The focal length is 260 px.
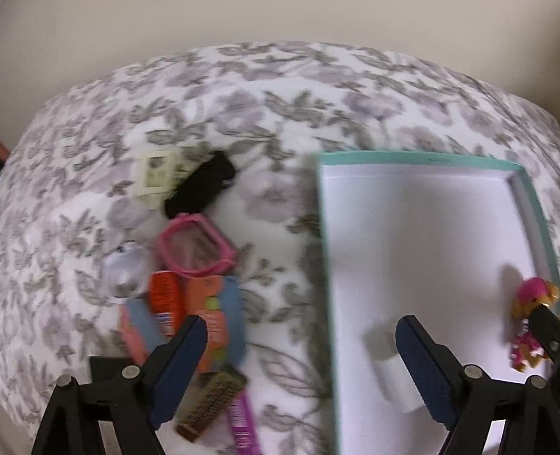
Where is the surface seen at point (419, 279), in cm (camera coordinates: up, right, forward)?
(-3.8, 10.6, 17.7)

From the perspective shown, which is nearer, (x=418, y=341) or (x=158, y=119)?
(x=418, y=341)

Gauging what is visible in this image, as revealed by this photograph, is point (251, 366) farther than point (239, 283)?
No

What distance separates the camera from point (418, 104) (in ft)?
0.831

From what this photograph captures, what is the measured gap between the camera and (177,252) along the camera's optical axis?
210 millimetres

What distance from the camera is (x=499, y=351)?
0.460 ft

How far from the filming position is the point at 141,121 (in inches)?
11.49

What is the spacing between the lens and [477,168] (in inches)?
7.75

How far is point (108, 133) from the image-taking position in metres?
0.298

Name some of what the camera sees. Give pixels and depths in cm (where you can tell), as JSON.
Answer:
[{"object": "shallow teal-rimmed white box", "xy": [428, 160], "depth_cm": 19.6}, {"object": "black case", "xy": [201, 186], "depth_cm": 20.9}, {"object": "brown bar", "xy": [212, 401], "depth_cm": 13.8}, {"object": "pink-and-brown toy dog", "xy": [533, 292]}, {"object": "white plug adapter", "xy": [394, 375], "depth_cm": 15.0}]

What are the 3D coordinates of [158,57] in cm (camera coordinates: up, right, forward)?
(32.3, -23.4, 37.7)

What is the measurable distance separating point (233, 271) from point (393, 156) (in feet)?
0.523

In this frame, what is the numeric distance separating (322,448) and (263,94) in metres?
0.343

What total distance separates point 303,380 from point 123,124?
37.4 cm

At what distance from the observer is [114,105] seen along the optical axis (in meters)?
0.329

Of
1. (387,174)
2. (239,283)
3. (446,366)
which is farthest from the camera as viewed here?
(387,174)

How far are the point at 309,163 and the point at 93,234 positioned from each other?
23.8 cm

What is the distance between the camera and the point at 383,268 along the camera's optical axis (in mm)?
184
